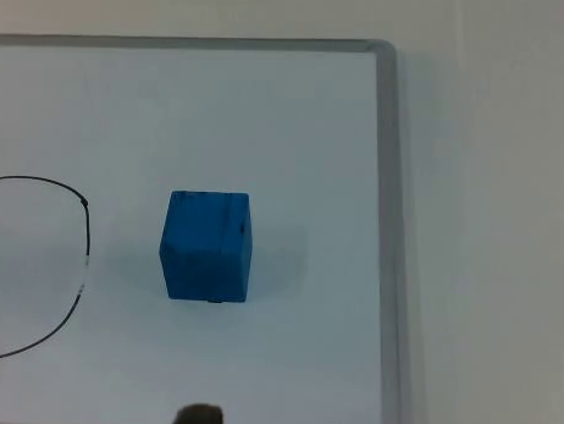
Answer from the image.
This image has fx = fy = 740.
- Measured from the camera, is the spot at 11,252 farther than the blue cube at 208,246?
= Yes.
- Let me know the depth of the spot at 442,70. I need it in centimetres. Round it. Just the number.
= 63
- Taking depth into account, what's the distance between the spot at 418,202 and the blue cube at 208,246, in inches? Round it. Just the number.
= 7
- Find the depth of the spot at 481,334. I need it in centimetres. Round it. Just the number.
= 45
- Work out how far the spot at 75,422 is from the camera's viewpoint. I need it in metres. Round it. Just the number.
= 0.41
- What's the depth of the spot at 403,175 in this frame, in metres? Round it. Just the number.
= 0.55
